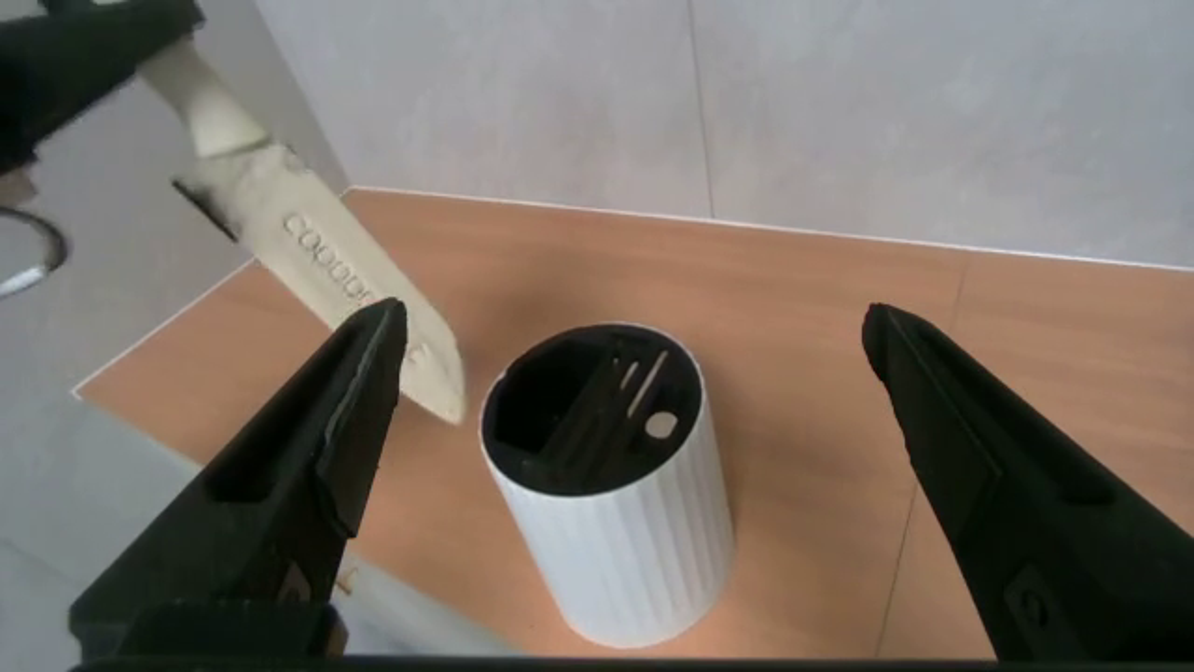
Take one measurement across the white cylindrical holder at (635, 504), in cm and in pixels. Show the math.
True size ≈ 23.0 cm
Edges: (555, 338), (693, 622)
Size in the image = √((693 − 555)² + (622 − 338)²) = 316 px
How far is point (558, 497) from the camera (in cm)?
34.4
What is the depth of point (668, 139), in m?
0.833
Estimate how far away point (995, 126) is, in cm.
63.0
